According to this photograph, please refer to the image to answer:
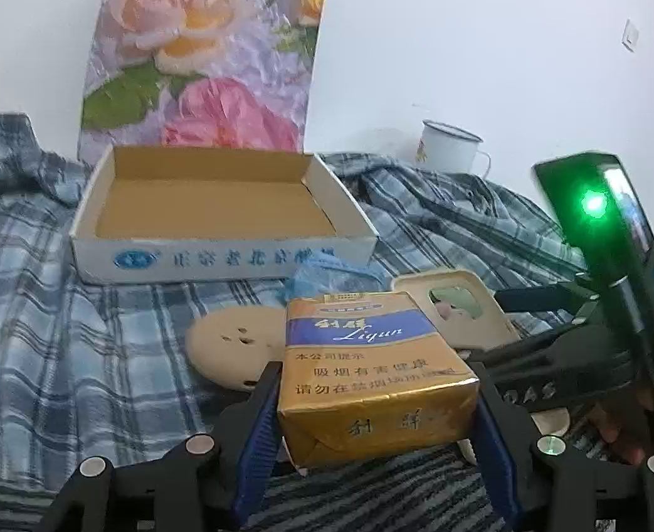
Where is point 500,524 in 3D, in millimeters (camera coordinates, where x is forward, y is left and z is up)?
(129, -72, -115)

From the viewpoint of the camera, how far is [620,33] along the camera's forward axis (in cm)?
72.2

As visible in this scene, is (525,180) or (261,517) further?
(525,180)

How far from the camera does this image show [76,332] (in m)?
0.190

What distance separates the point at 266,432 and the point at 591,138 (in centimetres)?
120.7

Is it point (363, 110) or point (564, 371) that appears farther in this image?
point (363, 110)

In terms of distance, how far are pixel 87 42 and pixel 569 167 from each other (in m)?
0.571

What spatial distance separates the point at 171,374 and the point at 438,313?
7.07 inches

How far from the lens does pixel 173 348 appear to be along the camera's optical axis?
22.1 cm

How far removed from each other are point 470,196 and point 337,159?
227 millimetres

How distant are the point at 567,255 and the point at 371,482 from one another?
0.388 meters

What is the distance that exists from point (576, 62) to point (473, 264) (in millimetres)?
798

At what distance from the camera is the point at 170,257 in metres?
0.258

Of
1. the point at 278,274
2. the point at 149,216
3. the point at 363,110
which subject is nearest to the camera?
the point at 278,274

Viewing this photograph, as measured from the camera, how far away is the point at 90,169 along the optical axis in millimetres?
364

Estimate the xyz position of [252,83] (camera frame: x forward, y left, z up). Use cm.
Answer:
(44.8, 10.0, 23.0)

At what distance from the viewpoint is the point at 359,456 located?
0.299 feet

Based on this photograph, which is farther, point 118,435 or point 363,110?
point 363,110

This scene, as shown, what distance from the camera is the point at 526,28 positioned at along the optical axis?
63.6 centimetres

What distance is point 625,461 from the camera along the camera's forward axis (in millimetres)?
148

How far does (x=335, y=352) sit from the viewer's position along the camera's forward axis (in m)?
0.109

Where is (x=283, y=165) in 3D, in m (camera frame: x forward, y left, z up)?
(0.441, 0.052, 0.117)

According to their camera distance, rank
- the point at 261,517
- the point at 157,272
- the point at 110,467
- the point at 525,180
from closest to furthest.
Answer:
1. the point at 110,467
2. the point at 261,517
3. the point at 157,272
4. the point at 525,180
